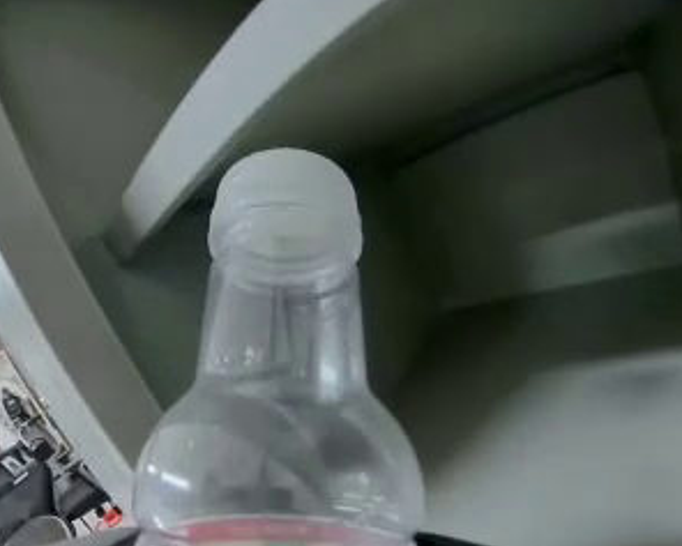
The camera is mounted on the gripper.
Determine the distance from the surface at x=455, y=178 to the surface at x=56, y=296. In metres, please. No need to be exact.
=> Somewhere around 0.39 metres.
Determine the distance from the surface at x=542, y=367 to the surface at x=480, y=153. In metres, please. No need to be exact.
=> Somewhere around 0.24 metres.
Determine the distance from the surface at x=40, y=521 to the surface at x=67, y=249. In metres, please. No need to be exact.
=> Somewhere around 1.67 metres.
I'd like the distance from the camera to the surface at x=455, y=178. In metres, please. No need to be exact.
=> Around 0.40 metres.
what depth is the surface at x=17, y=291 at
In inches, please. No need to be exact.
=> Looks like 4 inches.
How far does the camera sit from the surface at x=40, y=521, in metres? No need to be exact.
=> Somewhere near 0.86 metres.
